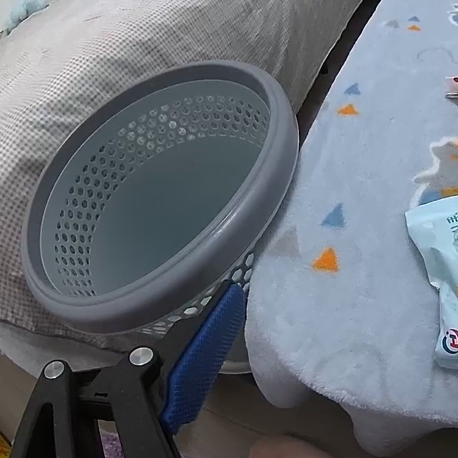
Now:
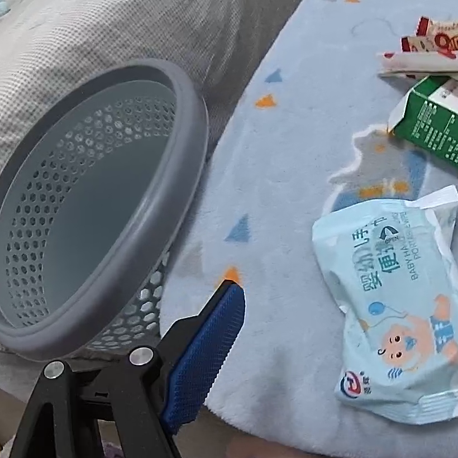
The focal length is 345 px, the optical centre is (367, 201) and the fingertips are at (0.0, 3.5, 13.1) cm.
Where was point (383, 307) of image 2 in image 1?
out of view
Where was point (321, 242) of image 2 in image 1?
[417, 226]
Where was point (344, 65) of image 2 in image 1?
[415, 85]
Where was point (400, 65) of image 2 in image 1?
out of view
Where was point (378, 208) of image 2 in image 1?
out of view
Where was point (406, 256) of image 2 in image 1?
out of view
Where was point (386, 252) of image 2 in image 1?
out of view
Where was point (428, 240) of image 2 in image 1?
out of view
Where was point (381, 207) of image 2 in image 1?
out of view
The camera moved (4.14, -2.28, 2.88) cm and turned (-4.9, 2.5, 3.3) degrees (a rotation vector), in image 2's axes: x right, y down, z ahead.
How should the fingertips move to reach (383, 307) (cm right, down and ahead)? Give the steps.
Same point in image 1: out of view, so can't triangulate
Depth by eye ≈ 13.3 cm
Right of the camera = (x − centre x) × depth ÷ focal length = (383 − 367) × 13.3 ÷ 345 = 0.6 cm
Down from the camera = (y − centre y) × depth ÷ focal length = (307 − 201) × 13.3 ÷ 345 = 4.1 cm
From the fingertips = (right, down, depth) − fingertips = (0.6, 4.1, 13.3) − (0.0, 3.5, 13.1) = (0.6, 0.6, 0.2) cm
Would closing now pinch that exact spot? yes
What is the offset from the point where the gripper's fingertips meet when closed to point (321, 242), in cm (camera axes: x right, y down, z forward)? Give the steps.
Same point in image 1: (417, 226)
Lens distortion: small
Corrected for the turn = (417, 226) rotated by (4.9, -2.5, -3.3) degrees = (402, 194)
Shift in x = 402 − 321 = 81 px
Pixels from centre = 402 − 367 = 35 px
Depth = (focal length × move right − pixels from centre × move ahead) ÷ shift = (345 × 4.14 − 35 × 2.88) ÷ 81 = (1428.3 − 100.8) ÷ 81 = 1327.5 ÷ 81 = 16.4 cm
Right of the camera = (x − centre x) × depth ÷ focal length = (321 − 367) × 16.4 ÷ 345 = -2.2 cm
Down from the camera = (y − centre y) × depth ÷ focal length = (242 − 201) × 16.4 ÷ 345 = 1.9 cm
From the fingertips = (right, down, depth) − fingertips = (-2.2, 1.9, 16.4) − (0.0, 3.5, 13.1) = (-2.2, -1.6, 3.3) cm
Would closing now pinch that exact spot? no
